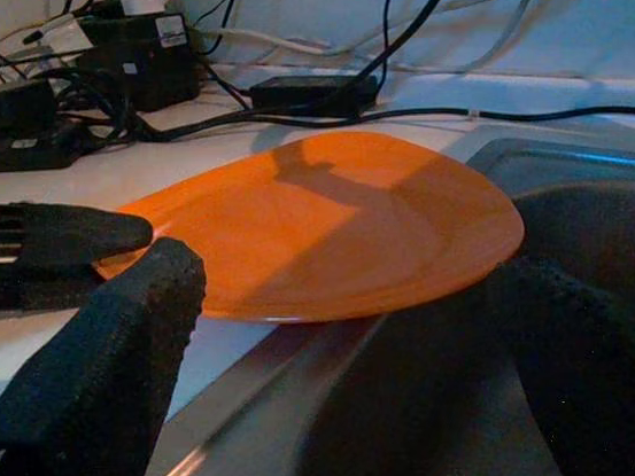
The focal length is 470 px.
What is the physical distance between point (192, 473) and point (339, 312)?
0.077m

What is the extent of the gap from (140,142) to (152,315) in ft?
1.450

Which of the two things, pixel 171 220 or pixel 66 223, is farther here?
pixel 171 220

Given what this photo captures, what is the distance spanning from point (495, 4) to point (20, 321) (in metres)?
0.418

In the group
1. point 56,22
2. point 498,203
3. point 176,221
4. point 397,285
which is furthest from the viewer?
point 56,22

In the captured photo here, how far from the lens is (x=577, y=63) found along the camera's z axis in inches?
14.91

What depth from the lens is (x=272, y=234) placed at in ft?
0.872

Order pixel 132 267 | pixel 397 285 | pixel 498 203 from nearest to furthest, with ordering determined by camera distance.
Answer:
pixel 132 267, pixel 397 285, pixel 498 203

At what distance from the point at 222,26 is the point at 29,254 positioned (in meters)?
0.467

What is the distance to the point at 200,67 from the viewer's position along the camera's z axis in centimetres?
61.5

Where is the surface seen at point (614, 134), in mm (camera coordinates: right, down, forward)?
(232, -81, 357)

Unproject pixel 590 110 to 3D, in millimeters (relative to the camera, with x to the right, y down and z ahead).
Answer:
(224, -105, 374)

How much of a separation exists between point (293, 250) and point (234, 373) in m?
0.078

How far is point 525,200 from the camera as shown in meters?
0.304

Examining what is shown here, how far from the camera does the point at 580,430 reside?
0.073 metres

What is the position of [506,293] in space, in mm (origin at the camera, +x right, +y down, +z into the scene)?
(39, 11, 94)

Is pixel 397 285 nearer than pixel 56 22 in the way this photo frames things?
Yes

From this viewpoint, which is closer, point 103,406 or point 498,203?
point 103,406

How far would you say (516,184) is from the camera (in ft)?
1.027

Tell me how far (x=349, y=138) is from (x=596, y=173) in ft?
0.570

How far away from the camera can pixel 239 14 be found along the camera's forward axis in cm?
56.3

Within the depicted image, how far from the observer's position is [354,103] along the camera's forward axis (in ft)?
1.501

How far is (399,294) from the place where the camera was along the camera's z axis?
0.610ft
